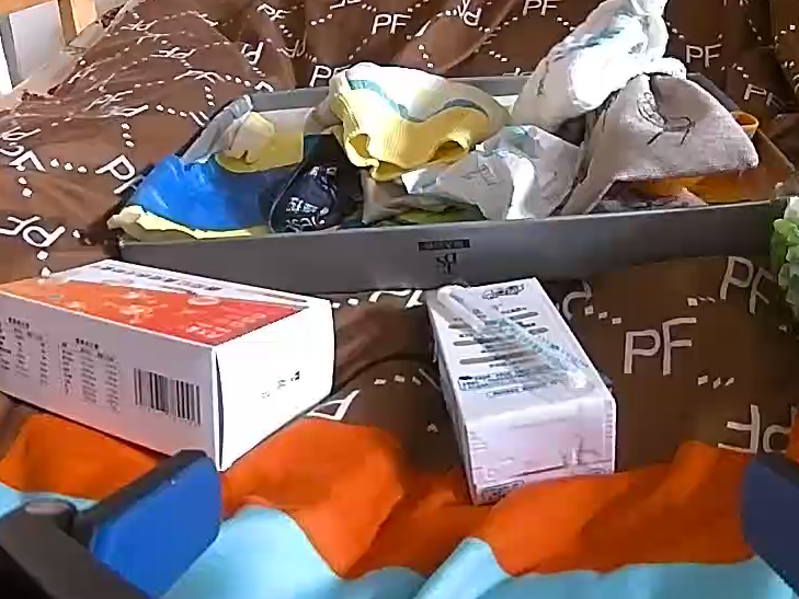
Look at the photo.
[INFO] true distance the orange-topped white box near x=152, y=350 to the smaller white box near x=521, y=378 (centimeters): 13.0
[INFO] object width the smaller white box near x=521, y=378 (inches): 2.2
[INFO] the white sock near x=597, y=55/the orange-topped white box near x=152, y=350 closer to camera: orange-topped white box
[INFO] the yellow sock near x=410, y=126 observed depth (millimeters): 483
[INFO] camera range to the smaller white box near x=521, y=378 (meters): 0.289
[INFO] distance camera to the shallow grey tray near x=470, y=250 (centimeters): 38.3
